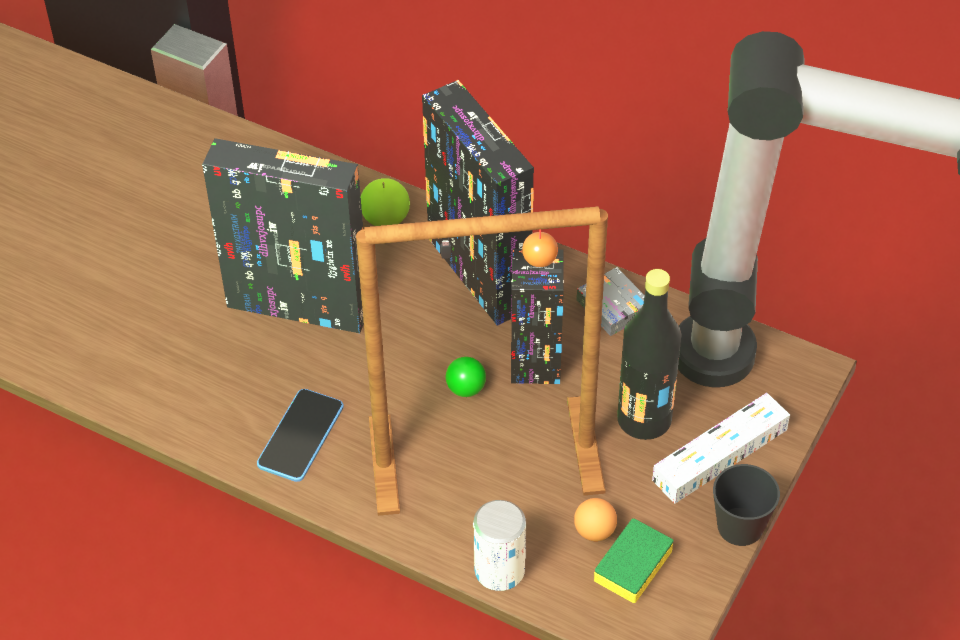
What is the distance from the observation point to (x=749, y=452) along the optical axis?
105.12 inches

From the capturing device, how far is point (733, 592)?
2.541 m

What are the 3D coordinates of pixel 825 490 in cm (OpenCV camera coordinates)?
(65.6, 32.4, 371.1)

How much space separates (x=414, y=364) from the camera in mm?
2780

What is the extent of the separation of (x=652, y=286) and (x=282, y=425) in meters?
0.574

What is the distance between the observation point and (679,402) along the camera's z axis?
2733mm

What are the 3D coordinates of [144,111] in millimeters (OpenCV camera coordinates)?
(-533, -331, 3103)

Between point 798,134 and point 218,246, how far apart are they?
191.5 centimetres

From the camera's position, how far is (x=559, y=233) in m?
4.126

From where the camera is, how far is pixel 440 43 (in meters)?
4.495

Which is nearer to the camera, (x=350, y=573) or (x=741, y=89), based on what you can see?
(x=741, y=89)

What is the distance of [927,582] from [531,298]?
133.2cm

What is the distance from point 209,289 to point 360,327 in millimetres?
240

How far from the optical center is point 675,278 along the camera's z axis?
4.045m

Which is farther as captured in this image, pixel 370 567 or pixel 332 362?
pixel 370 567

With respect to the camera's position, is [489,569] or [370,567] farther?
[370,567]

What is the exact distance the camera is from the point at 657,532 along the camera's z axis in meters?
2.565
